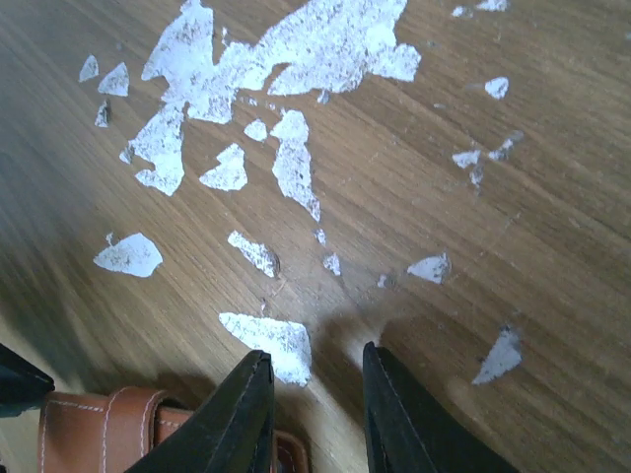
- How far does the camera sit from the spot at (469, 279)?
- 0.086 metres or so.
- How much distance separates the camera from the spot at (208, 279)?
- It's about 0.122 metres away.
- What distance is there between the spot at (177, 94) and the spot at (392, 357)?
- My estimate is 0.104 metres.
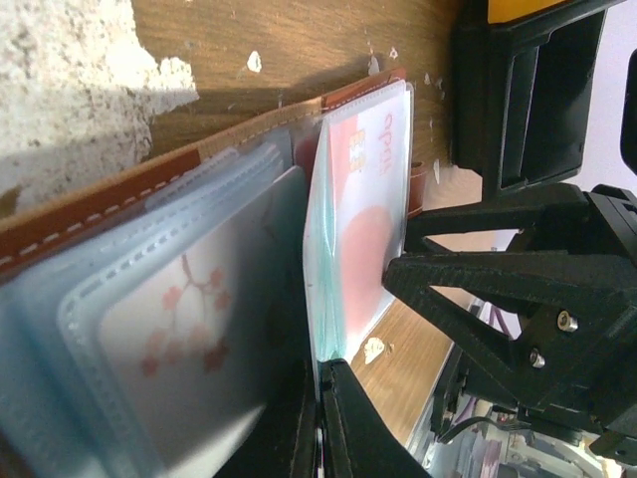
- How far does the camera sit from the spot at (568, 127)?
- 0.282 metres or so.
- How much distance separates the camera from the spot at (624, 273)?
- It's about 0.121 metres away.
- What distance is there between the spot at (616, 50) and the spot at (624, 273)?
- My estimate is 0.568 metres.
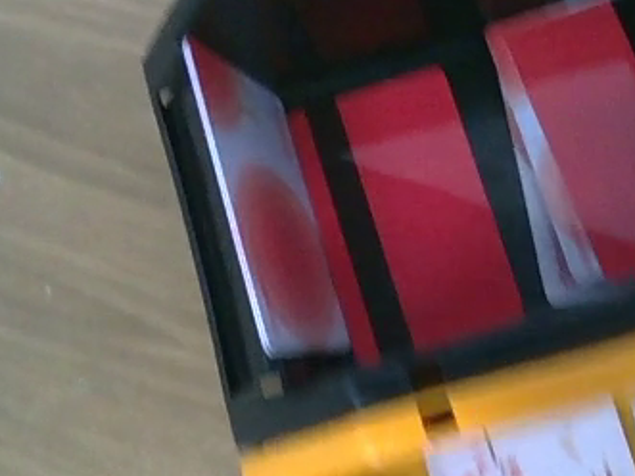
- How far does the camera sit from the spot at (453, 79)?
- 0.244 metres or so.
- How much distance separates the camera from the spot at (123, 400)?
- It's about 0.246 metres away.
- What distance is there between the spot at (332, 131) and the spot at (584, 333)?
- My estimate is 0.120 metres.
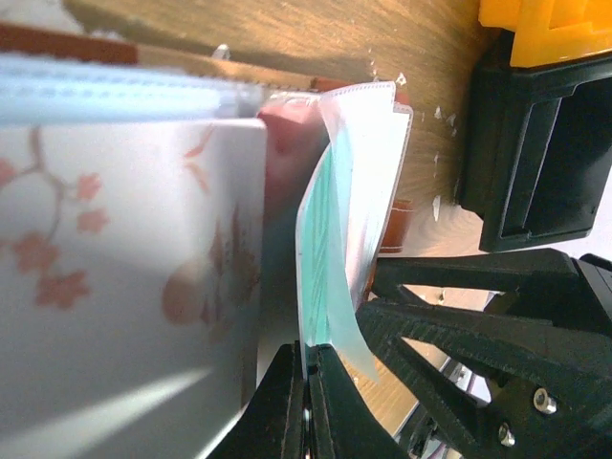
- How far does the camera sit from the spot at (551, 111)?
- 0.179 metres or so.
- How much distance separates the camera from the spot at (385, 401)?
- It's about 0.264 metres away.
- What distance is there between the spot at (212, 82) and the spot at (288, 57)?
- My estimate is 0.024 metres.
